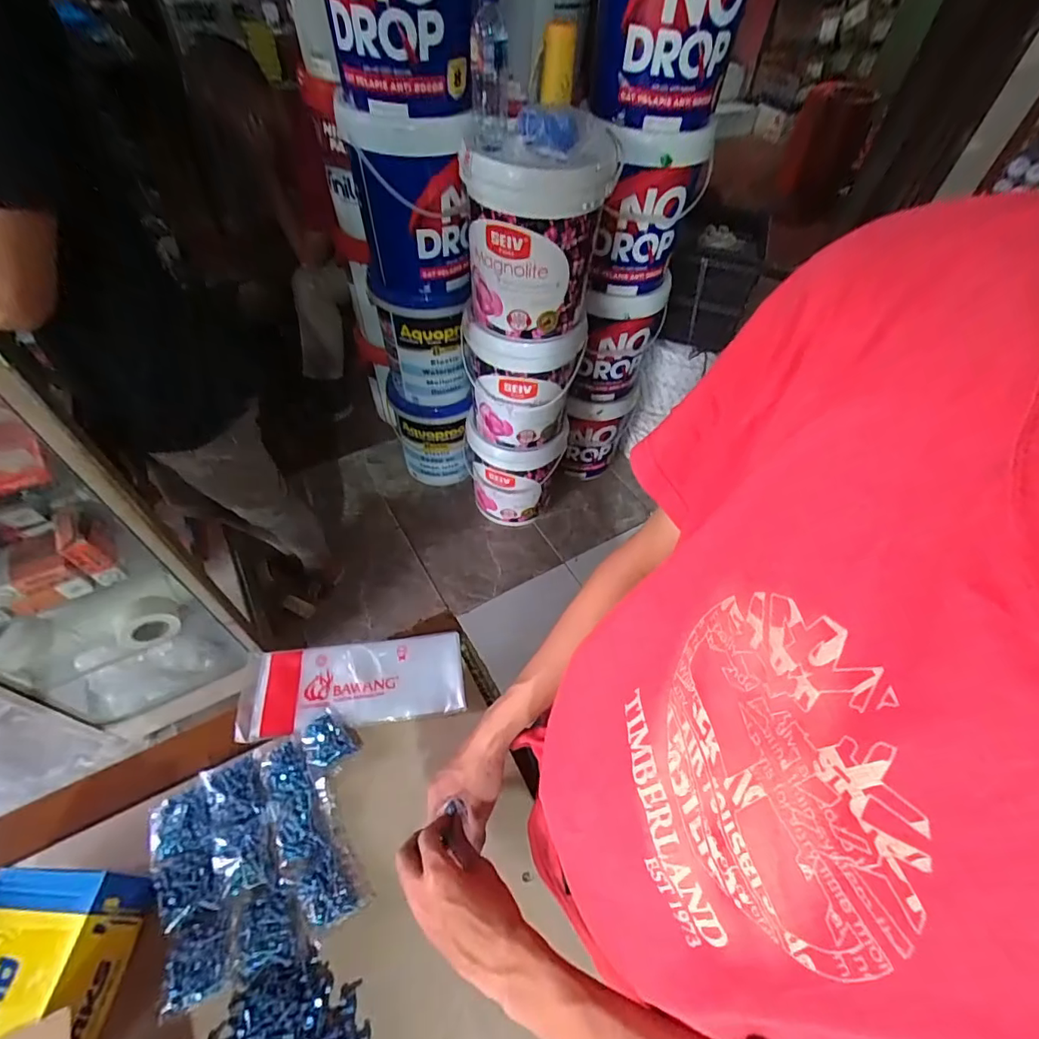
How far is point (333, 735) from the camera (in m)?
0.60
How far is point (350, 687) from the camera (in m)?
0.66
